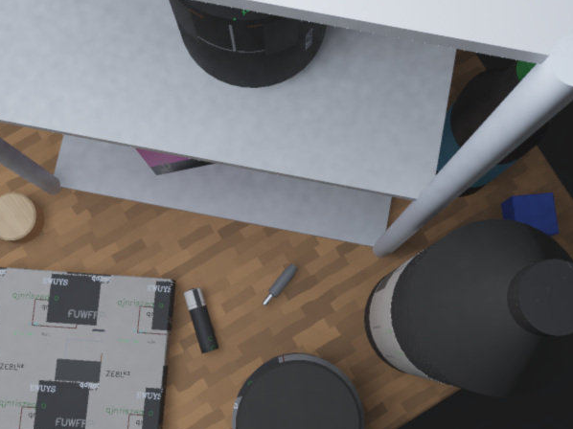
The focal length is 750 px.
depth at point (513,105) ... 9.2in
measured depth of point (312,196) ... 24.0in
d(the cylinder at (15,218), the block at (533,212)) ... 15.9in
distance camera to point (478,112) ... 18.3in
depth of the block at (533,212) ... 22.9in
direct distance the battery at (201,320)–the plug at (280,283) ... 2.7in
